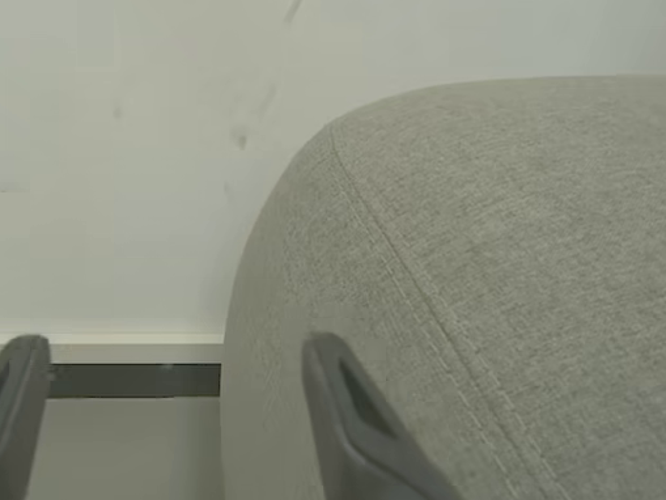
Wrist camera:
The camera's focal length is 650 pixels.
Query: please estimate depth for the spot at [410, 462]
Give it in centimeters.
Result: 8.5cm
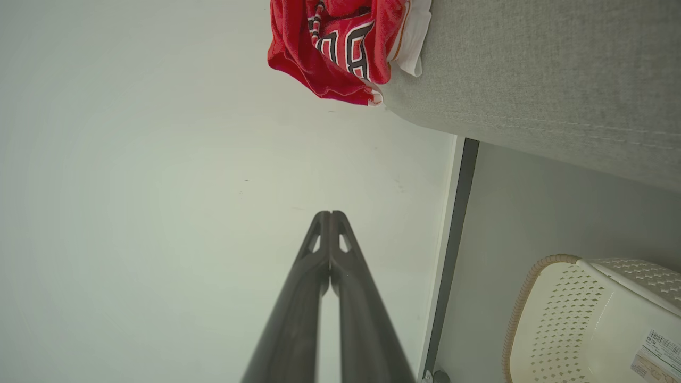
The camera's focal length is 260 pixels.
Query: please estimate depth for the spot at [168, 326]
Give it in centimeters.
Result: 79.0cm
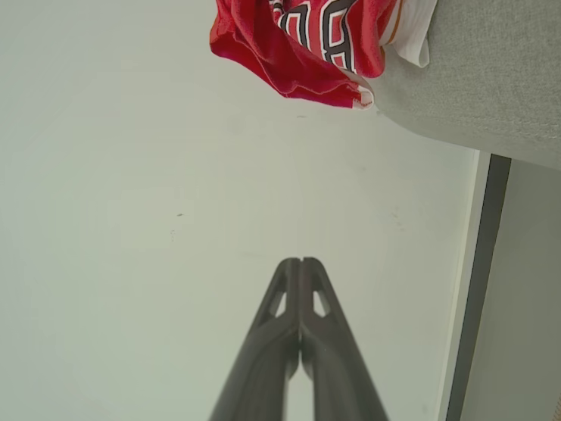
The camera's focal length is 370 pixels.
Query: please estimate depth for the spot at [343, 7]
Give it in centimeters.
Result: 23.8cm
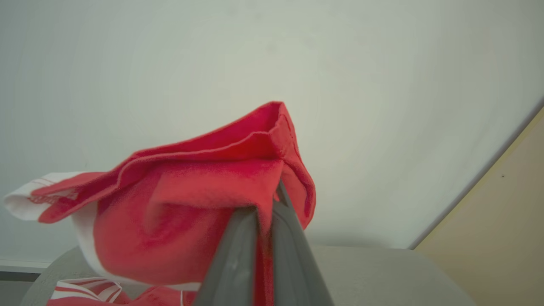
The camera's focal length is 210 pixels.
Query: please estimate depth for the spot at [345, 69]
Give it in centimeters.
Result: 39.7cm
